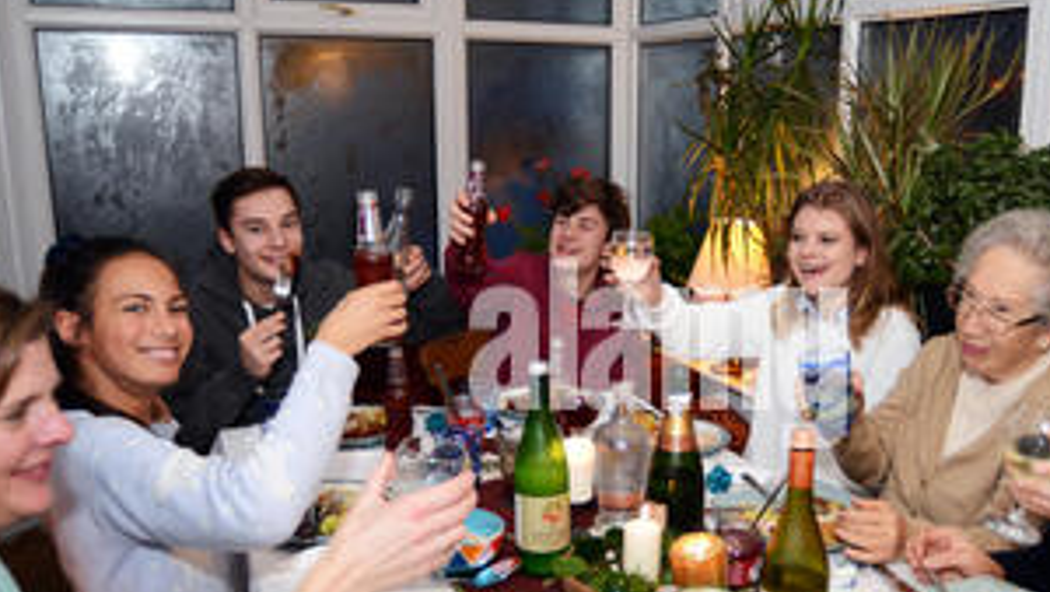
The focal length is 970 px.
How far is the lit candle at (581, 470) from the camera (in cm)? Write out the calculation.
Endpoints: (578, 434), (585, 504)
Physical size ≈ 12.7 cm
Size in pixels = √((585 − 578)² + (504 − 434)²) = 70 px
Depth = focal length × physical size / size in pixels = 970 × 12.7 / 70 = 176.0 cm
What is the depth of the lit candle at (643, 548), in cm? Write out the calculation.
Endpoints: (648, 502), (644, 582)
Physical size ≈ 11.8 cm
Size in pixels = √((648 − 644)² + (582 − 502)²) = 80 px
Depth = focal length × physical size / size in pixels = 970 × 11.8 / 80 = 143.1 cm
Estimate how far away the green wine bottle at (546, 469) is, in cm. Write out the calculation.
Endpoints: (543, 361), (543, 576)
Physical size ≈ 34.9 cm
Size in pixels = 576 − 361 = 215 px
Depth = focal length × physical size / size in pixels = 970 × 34.9 / 215 = 157.5 cm
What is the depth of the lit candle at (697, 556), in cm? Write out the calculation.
Endpoints: (668, 558), (728, 558)
Physical size ≈ 8.3 cm
Size in pixels = 728 − 668 = 60 px
Depth = focal length × physical size / size in pixels = 970 × 8.3 / 60 = 134.2 cm
